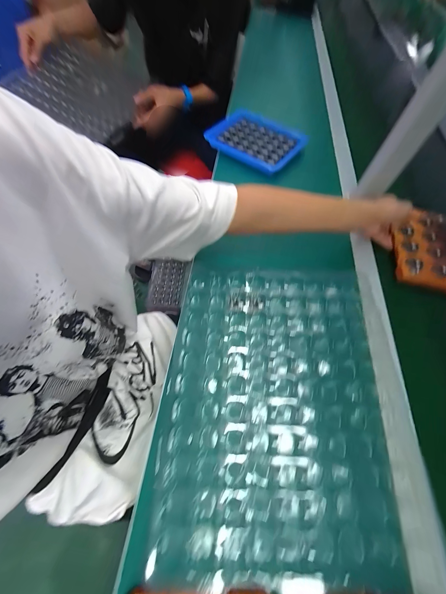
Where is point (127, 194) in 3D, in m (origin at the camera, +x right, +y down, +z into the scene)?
(-0.094, -0.100, 0.215)

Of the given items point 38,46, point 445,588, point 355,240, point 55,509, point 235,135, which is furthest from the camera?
point 38,46

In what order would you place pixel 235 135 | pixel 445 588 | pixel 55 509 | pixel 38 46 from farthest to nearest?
pixel 38 46, pixel 235 135, pixel 55 509, pixel 445 588

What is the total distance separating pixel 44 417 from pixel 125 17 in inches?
42.14

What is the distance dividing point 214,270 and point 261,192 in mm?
134

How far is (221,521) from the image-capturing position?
0.783 ft

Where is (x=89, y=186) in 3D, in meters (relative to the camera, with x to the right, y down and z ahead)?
(-0.116, -0.096, 0.191)

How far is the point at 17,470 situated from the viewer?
0.245 m

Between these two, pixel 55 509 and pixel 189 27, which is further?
pixel 189 27

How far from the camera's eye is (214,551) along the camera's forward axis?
0.224 meters

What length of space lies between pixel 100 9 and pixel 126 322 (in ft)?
3.382

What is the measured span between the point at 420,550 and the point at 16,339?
0.438m

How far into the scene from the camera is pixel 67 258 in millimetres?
209

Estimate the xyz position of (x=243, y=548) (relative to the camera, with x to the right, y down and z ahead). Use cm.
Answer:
(2.1, 26.0, 22.7)

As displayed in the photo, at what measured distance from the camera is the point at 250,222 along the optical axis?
13.54 inches

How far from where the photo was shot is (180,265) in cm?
97.0

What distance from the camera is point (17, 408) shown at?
0.709ft

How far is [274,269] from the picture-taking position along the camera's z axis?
0.363 m

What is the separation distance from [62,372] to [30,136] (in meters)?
0.231

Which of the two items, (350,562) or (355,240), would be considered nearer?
(350,562)

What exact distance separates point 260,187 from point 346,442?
351mm

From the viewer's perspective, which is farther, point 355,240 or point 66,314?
point 355,240

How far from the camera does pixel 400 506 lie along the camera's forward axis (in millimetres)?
237
